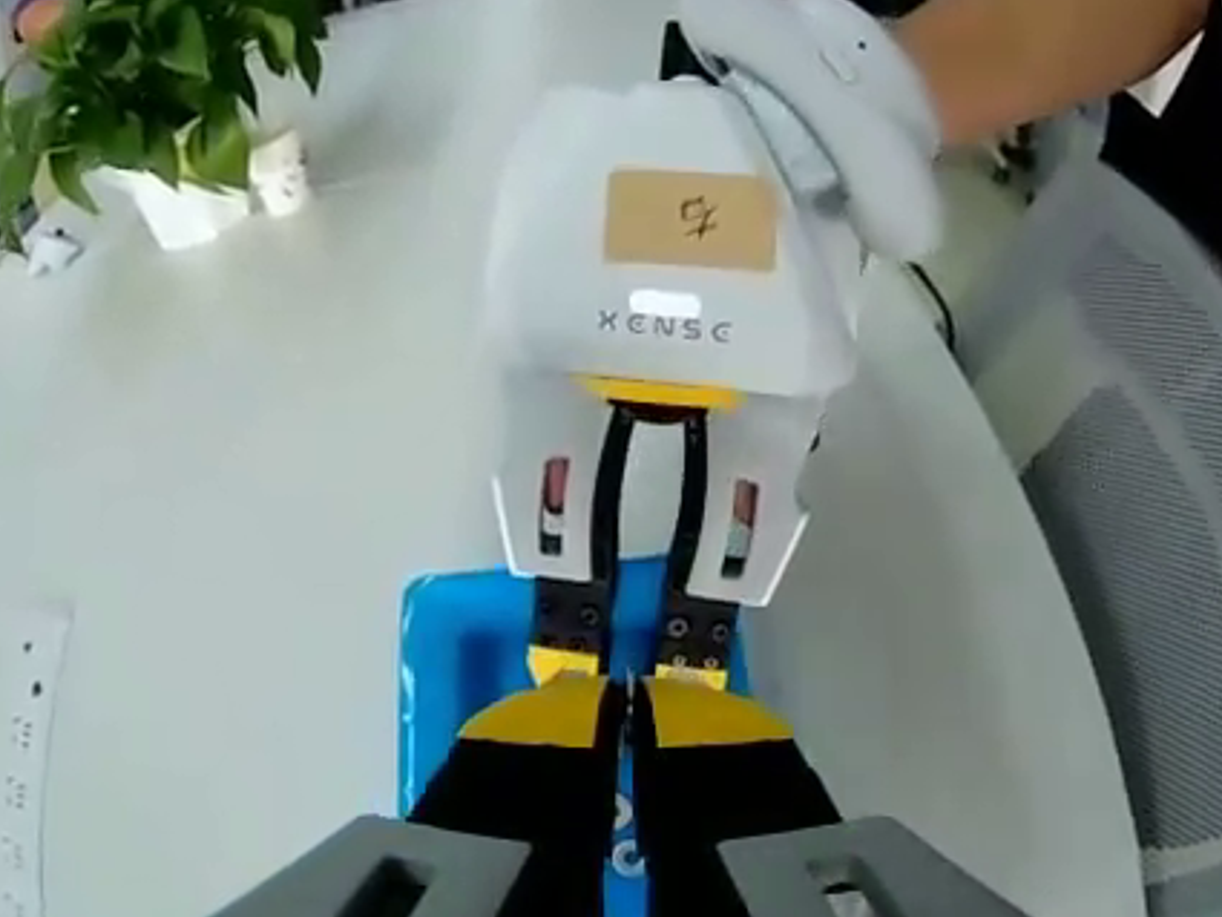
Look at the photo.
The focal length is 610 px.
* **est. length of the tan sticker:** 2.5 centimeters
